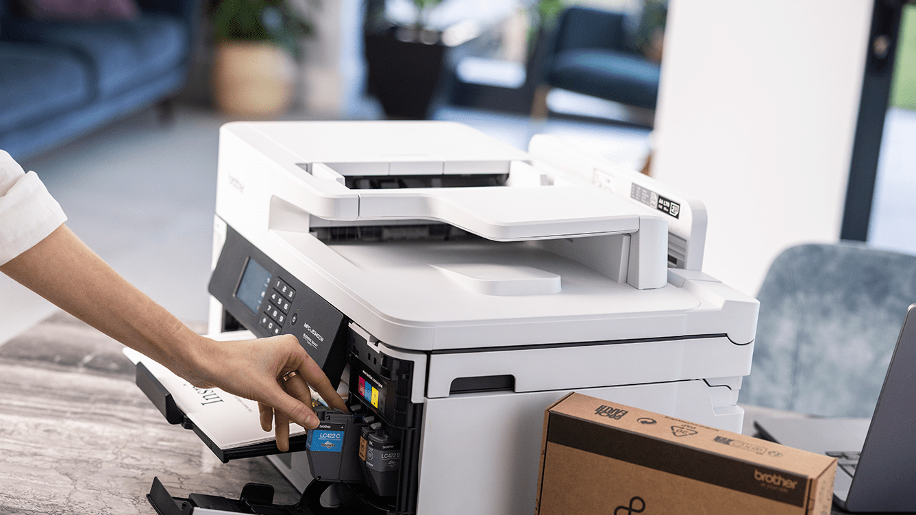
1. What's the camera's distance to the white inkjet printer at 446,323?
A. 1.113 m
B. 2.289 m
A.
